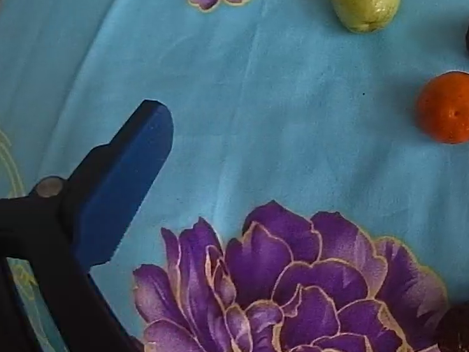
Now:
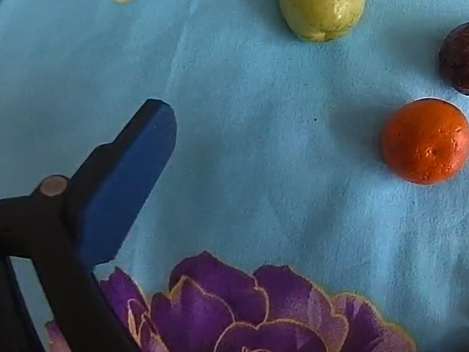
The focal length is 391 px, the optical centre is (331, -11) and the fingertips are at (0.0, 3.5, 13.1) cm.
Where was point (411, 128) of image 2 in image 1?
[435, 94]
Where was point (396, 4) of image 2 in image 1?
out of view
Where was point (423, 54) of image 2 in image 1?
[453, 37]
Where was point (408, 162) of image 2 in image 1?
[436, 124]
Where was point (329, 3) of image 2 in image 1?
[368, 0]
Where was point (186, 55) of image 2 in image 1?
[259, 49]
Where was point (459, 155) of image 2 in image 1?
out of view
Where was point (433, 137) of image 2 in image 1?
[454, 101]
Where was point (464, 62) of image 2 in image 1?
out of view
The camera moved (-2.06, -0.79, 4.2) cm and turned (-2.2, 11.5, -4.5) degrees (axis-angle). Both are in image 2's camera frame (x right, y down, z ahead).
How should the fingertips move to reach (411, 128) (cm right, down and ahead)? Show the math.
Match in image 1: (435, 94)
Lens distortion: large, but it mostly cancels out here
With the camera's turn undone = (435, 94) rotated by (2.2, -11.5, 4.5) degrees = (346, 80)
Parallax in x = 346 − 411 = -65 px
Pixels from centre = 346 − 331 = 15 px
Depth = (focal length × move right − pixels from centre × move ahead) / parallax = (391 × (-2.06) − 15 × 4.2) / (-65) = (-805.46 − 63) / (-65) = -868.46 / (-65) = 13.4 cm
Right of the camera ≈ 2.9 cm
Down from the camera ≈ 5.0 cm
From the fingertips = (right, down, depth) − fingertips = (2.9, 5.0, 13.4) − (0.0, 3.5, 13.1) = (2.9, 1.5, 0.3) cm
Between the fingers? maybe
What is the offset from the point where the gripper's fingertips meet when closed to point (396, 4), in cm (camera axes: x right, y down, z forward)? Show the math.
Match in image 1: out of view, so can't triangulate
Depth ≈ 19.0 cm
Right of the camera = (x − centre x) × depth / focal length = (396 − 331) × 19.0 / 391 = 3.2 cm
Down from the camera = (y − centre y) × depth / focal length = (4 − (-11)) × 19.0 / 391 = 0.7 cm
From the fingertips = (right, down, depth) − fingertips = (3.2, 0.7, 19.0) − (0.0, 3.5, 13.1) = (3.2, -2.8, 5.9) cm
Between the fingers? no
